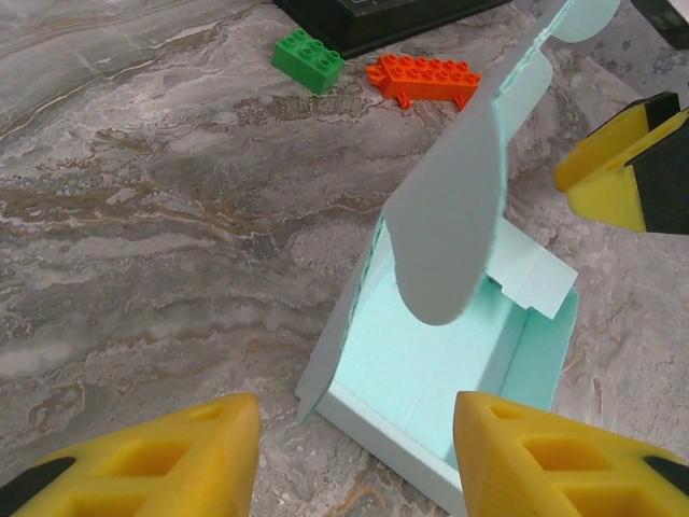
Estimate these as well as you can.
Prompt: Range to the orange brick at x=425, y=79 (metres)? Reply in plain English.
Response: Along the camera's viewing axis, the orange brick at x=425, y=79 is 0.368 metres out.

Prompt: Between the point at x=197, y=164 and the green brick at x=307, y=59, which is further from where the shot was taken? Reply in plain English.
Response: Looking at the green brick at x=307, y=59 and the point at x=197, y=164, the one further back is the green brick at x=307, y=59.

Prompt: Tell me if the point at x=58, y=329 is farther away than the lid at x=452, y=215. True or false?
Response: True

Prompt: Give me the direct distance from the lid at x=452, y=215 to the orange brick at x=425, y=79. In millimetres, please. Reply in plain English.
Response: As the crow flies, the lid at x=452, y=215 to the orange brick at x=425, y=79 is 331 millimetres.

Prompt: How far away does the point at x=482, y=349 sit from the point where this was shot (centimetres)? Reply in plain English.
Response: The point at x=482, y=349 lies at roughly 26.4 centimetres from the camera.

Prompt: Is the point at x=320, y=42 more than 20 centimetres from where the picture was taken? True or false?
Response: True

